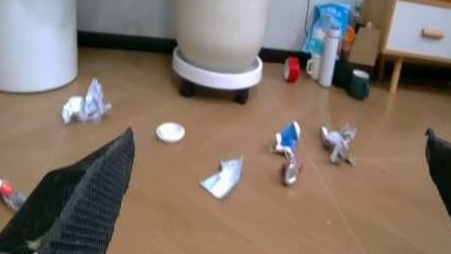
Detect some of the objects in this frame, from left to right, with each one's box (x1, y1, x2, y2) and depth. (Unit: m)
crumpled plastic wrapper: [62, 78, 112, 124]; 1.129 m
white round lid: [156, 122, 185, 143]; 1.116 m
crumpled plastic wrapper: [200, 157, 243, 200]; 0.945 m
crumpled plastic wrapper: [274, 120, 301, 154]; 1.146 m
crumpled plastic wrapper: [281, 152, 302, 186]; 1.004 m
red tape roll: [284, 56, 301, 83]; 1.670 m
white bottle: [317, 27, 341, 87]; 1.666 m
crumpled plastic wrapper: [321, 124, 357, 166]; 1.151 m

